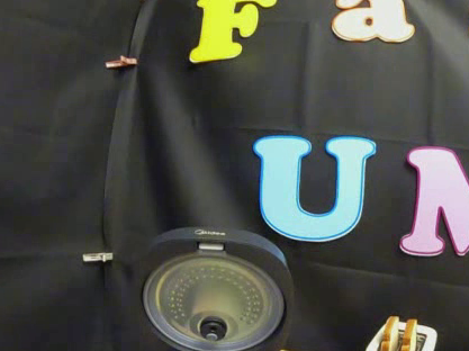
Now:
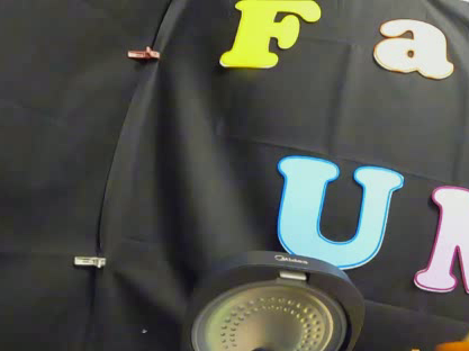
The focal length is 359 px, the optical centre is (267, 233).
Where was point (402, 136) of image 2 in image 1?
[370, 104]
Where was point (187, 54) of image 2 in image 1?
[160, 56]
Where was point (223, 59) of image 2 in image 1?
[192, 55]
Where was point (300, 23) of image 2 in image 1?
[258, 9]
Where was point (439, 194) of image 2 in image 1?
[414, 155]
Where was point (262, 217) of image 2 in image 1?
[245, 198]
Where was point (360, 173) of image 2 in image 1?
[332, 145]
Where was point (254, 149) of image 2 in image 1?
[232, 135]
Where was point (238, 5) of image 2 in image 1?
[200, 2]
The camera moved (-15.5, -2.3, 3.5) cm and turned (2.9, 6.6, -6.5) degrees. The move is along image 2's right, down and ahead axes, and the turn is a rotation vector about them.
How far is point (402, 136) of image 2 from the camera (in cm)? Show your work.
In image 1: (370, 104)
Lens distortion: too large to triangulate
Estimated depth ≈ 90.0 cm
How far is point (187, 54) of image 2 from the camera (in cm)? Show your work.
In image 1: (160, 56)
Lens distortion: too large to triangulate
Estimated depth ≈ 103.2 cm
